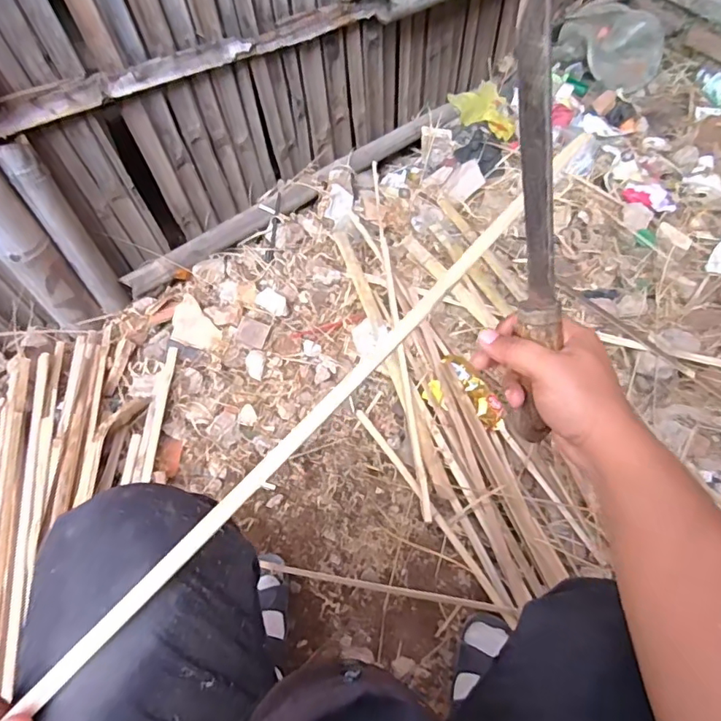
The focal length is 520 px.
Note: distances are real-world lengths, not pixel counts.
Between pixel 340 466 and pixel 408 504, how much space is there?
12.8cm

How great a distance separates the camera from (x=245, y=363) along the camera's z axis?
938 millimetres

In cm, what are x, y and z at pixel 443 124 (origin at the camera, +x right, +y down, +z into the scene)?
(19.7, -56.1, 123.6)

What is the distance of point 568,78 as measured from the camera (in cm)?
130.3

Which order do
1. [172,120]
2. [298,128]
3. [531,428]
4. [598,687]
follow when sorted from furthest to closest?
1. [298,128]
2. [172,120]
3. [531,428]
4. [598,687]

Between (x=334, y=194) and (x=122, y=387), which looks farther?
(x=334, y=194)

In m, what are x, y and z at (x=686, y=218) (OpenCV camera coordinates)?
(0.690, -0.301, 1.087)

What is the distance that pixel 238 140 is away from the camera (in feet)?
3.15

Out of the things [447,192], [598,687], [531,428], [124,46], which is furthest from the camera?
[447,192]

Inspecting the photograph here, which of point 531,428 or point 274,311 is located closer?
point 531,428

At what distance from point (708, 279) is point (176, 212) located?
1.02 m

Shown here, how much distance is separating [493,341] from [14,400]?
79.6cm

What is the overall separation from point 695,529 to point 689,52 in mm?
1466

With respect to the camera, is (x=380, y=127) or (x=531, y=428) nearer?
(x=531, y=428)

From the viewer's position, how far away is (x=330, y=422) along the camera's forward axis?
915mm

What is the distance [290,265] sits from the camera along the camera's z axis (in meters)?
1.01

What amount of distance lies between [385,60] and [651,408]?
845mm

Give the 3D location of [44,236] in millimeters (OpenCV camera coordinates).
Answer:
(-481, -190, 806)

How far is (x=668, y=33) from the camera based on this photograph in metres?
1.31

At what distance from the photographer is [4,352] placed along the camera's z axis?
0.92 metres

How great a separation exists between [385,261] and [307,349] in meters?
0.23

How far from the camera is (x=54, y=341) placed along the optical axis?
92.4 centimetres

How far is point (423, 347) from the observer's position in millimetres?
936
